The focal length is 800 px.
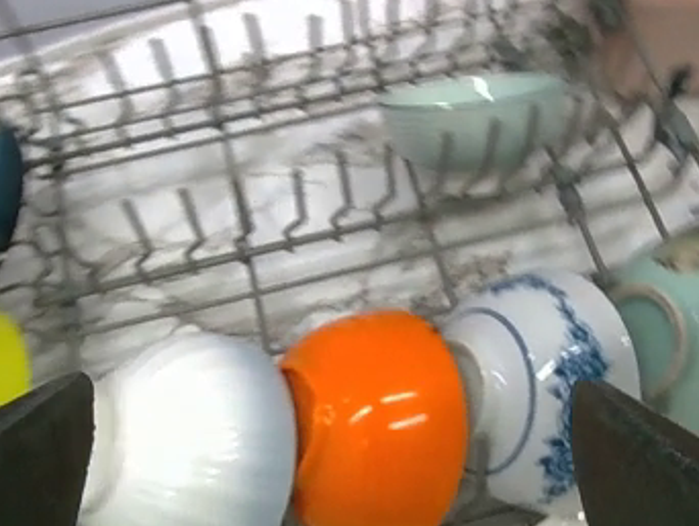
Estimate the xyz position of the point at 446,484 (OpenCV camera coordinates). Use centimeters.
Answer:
(4.1, 9.4, 33.6)

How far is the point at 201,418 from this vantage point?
0.325 meters

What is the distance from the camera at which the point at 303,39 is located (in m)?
0.619

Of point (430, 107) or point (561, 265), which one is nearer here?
point (430, 107)

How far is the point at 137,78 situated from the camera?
60.8 centimetres

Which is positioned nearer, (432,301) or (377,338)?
(377,338)

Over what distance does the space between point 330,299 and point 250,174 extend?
0.376 feet

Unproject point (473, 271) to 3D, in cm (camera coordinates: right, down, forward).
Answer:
(7.8, 0.5, 50.6)

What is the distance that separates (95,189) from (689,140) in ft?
1.266

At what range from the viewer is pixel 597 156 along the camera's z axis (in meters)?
0.540

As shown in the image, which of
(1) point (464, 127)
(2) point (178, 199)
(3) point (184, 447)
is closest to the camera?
(3) point (184, 447)

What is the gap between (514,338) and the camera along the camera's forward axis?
344 millimetres

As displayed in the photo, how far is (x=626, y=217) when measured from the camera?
51.6 centimetres

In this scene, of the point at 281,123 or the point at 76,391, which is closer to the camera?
the point at 76,391

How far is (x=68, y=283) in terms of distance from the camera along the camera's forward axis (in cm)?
52.0

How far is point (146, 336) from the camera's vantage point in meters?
0.500

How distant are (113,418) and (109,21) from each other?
0.407 m

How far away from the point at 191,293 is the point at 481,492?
0.239 metres

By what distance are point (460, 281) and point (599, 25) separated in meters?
0.195

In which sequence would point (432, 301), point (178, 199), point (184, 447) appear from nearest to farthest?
point (184, 447) → point (432, 301) → point (178, 199)

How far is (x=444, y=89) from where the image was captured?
17.98 inches

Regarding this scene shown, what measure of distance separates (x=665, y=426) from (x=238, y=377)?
0.248 m

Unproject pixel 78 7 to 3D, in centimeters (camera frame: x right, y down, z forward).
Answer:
(-20.3, -19.2, 61.0)
